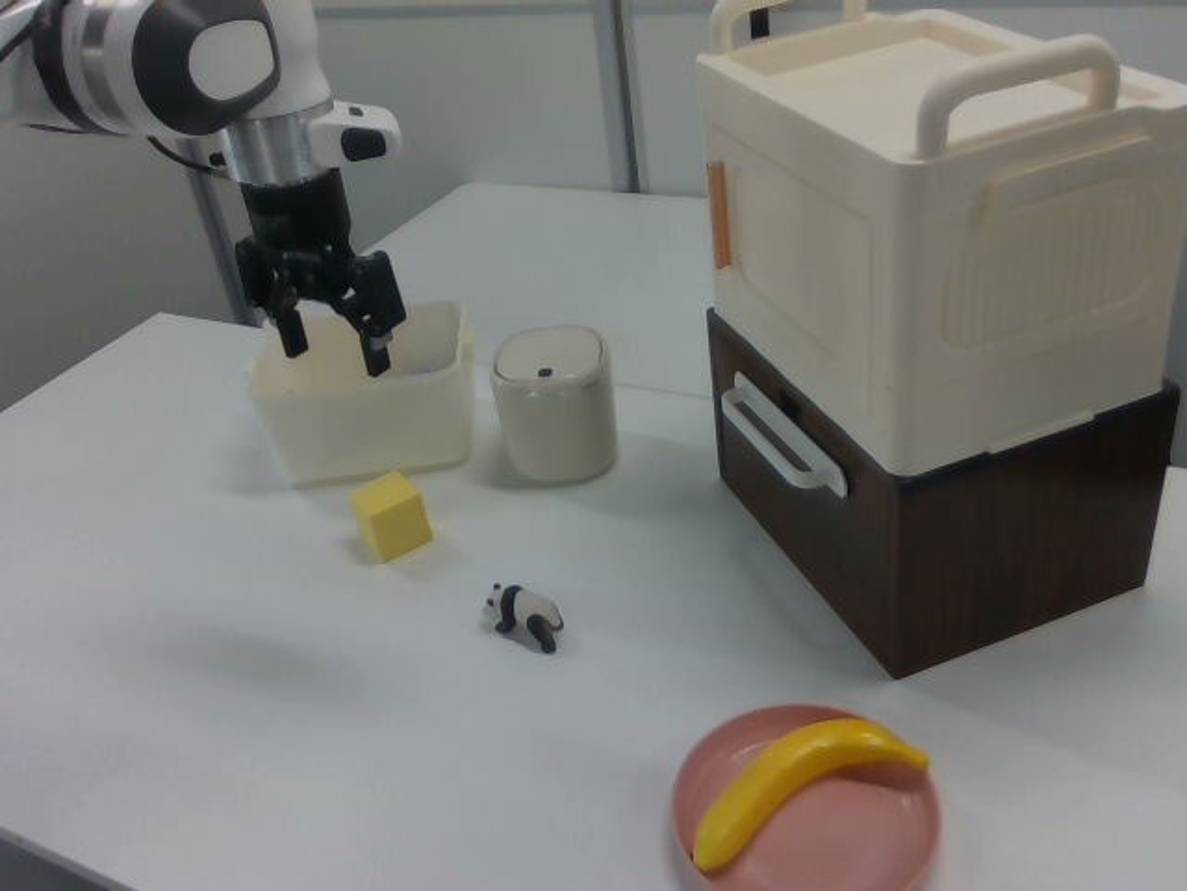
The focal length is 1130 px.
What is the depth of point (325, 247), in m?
0.864
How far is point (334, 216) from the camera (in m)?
0.853
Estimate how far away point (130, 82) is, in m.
0.690
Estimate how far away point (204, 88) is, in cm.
70.6
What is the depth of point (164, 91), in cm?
69.4
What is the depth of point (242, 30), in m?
0.719
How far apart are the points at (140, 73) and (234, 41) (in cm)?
6.4
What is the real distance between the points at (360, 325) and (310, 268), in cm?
5.9
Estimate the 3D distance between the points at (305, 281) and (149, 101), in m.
0.208
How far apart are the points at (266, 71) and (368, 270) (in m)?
0.164
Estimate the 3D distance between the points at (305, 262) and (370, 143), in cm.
11.4
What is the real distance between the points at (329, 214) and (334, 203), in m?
0.010
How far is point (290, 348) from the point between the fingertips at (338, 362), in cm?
4.6
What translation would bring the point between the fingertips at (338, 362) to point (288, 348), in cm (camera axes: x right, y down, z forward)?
-4.4, -1.3, 0.8
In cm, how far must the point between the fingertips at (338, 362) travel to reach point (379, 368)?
5.4
